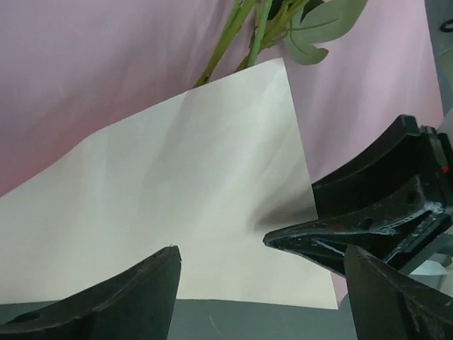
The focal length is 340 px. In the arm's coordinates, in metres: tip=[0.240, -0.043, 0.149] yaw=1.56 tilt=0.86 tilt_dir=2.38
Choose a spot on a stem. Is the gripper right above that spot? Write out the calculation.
Stem: pixel (241, 12)
Going straight down, the gripper lands at: (149, 196)
Offset right in the picture ≈ 0.059 m
Offset up in the picture ≈ 0.122 m
Picture right, in the arm's axes = (cos(yaw), sin(yaw)) = (cos(1.56), sin(1.56)) = (0.011, 1.000)
Picture up, in the arm's axes = (-sin(yaw), cos(yaw)) = (-1.000, 0.011)
Move = offset right · picture right + offset up · picture up = 0.059 · (0.011, 1.000) + 0.122 · (-1.000, 0.011) = (-0.121, 0.060) m
Target = tip + move = (0.240, -0.043) + (-0.121, 0.060) = (0.119, 0.017) m
Length of the move = √((-0.121)² + 0.060²) = 0.135 m
Lined up (within 0.02 m)? 0.135 ≥ 0.02, so no
